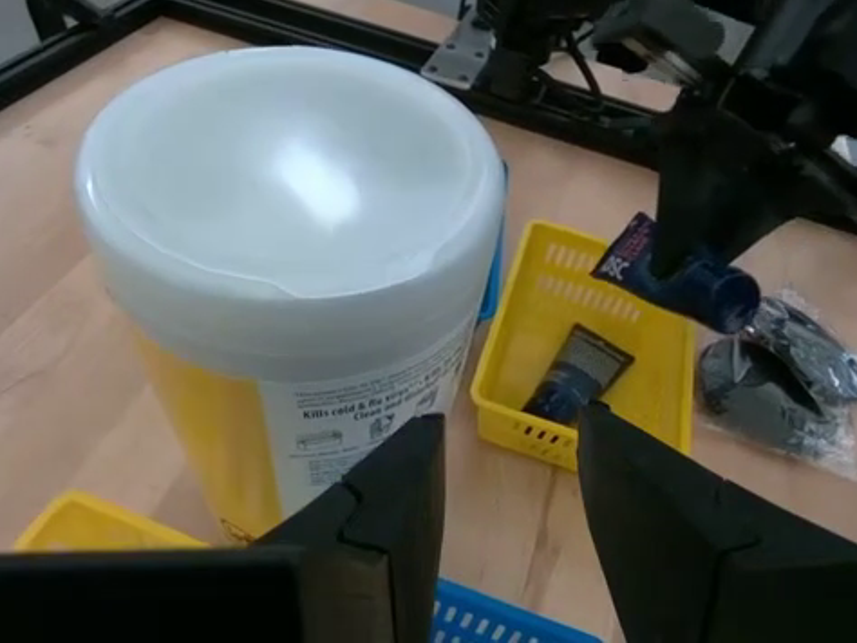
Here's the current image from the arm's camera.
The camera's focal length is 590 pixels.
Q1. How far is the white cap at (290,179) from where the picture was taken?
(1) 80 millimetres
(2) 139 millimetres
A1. (2)

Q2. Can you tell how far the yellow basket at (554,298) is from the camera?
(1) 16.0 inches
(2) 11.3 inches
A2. (1)

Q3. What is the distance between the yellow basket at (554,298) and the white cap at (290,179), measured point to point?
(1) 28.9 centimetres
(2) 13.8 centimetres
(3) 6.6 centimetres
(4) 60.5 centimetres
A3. (1)

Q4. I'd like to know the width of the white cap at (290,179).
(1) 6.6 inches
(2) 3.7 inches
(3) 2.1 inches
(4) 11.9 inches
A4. (2)

